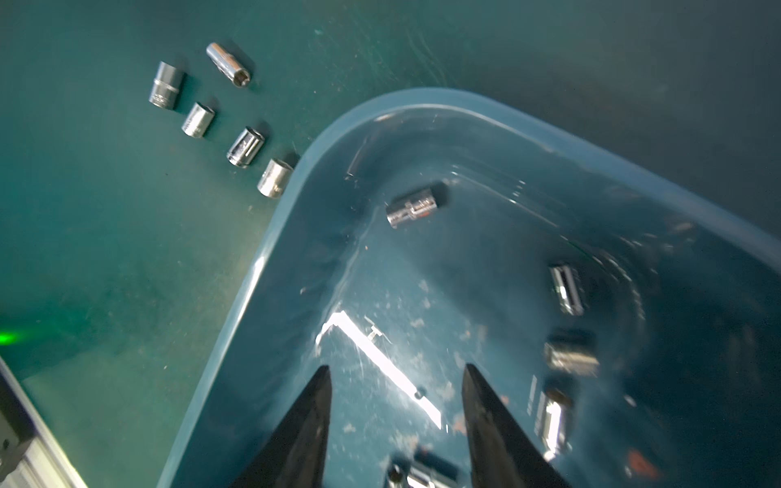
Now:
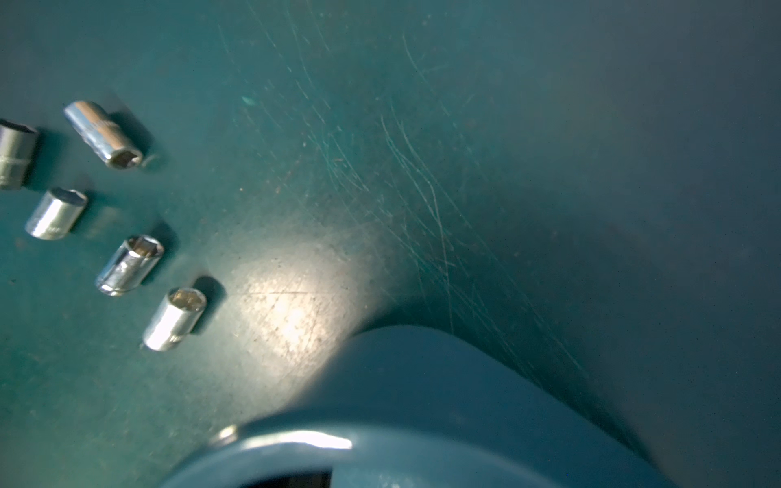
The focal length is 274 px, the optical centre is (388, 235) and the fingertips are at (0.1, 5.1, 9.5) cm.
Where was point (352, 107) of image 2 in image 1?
[386, 26]
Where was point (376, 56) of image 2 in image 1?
out of view
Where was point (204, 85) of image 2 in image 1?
[289, 26]
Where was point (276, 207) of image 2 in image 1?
[338, 101]
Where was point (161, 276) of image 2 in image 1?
[263, 158]
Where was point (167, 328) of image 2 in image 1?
[272, 180]
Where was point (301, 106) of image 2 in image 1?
[353, 30]
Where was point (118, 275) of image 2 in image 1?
[241, 150]
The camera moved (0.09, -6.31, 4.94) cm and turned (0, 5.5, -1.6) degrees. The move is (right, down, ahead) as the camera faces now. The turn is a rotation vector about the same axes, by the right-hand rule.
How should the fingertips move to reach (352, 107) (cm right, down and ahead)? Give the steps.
Match in image 1: (386, 26)
Lens distortion: small, but non-square pixels can throw off triangulation
Depth by eye ≈ 9.9 cm
Right of the camera ≈ -1.3 cm
Down from the camera ≈ -4.3 cm
Offset = (right, down, depth) − fingertips = (-1.3, -4.3, 9.9) − (0.1, 5.1, 9.5) = (-1.4, -9.4, 0.4) cm
Is that point where the fingertips would close? no
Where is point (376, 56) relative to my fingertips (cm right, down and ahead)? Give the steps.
Match in image 1: out of view, so can't triangulate
Depth by eye ≈ 9.7 cm
Right of the camera ≈ -0.4 cm
Down from the camera ≈ -5.9 cm
Offset = (right, down, depth) − fingertips = (-0.4, -5.9, 9.7) − (0.1, 5.1, 9.5) = (-0.5, -11.0, 0.2) cm
Is that point where the fingertips would close? no
